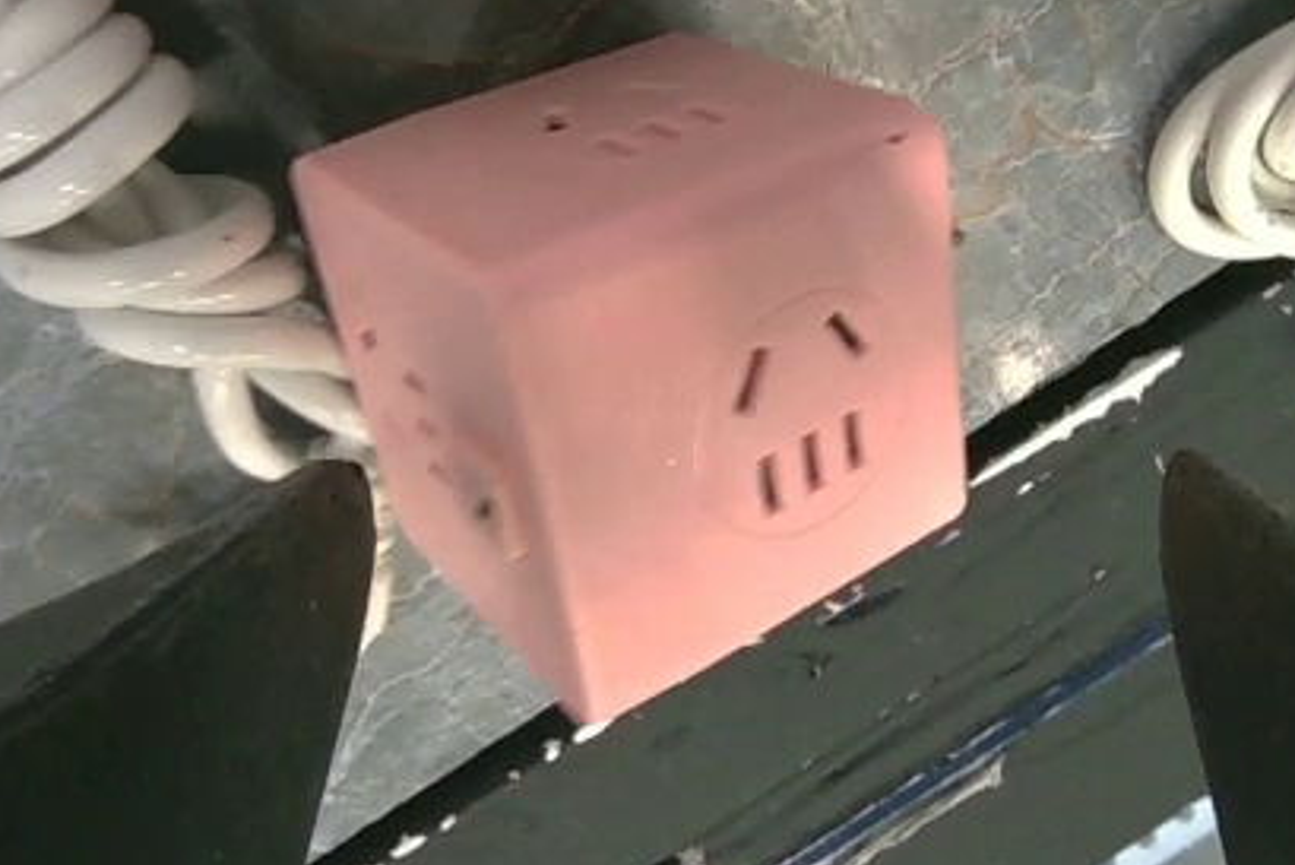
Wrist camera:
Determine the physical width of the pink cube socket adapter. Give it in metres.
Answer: 0.072 m
